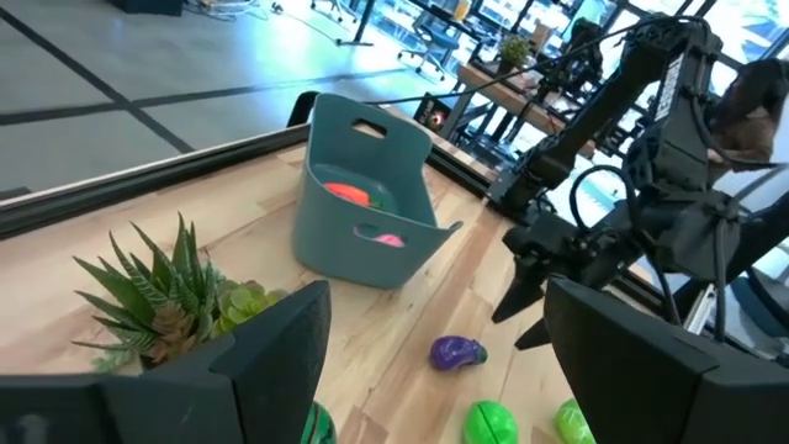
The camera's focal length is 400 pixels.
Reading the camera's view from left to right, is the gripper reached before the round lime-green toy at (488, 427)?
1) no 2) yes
2

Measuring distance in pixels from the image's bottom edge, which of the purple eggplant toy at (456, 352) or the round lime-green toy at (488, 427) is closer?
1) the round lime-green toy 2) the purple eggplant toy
1

